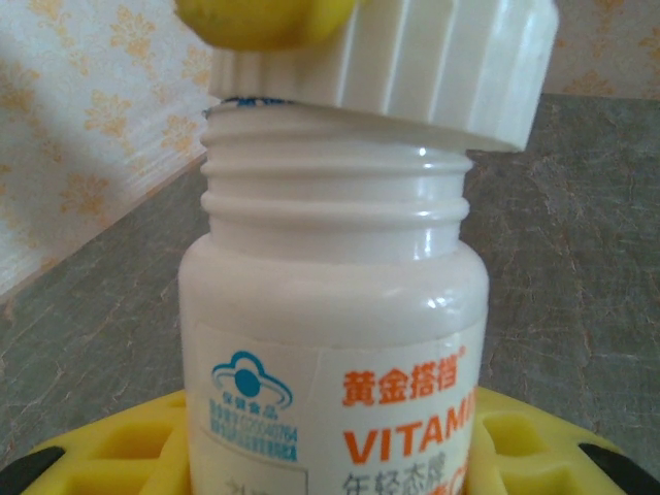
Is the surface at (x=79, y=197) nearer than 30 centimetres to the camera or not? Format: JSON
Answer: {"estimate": false}
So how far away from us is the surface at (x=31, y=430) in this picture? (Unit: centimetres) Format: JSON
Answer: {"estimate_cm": 28.1}
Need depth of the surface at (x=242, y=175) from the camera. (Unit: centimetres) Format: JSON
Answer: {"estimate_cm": 5.1}
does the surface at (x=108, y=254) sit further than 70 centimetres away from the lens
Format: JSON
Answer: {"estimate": false}
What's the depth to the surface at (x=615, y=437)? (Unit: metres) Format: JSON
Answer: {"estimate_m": 0.214}
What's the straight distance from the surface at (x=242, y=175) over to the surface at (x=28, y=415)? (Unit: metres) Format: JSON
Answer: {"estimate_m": 0.341}
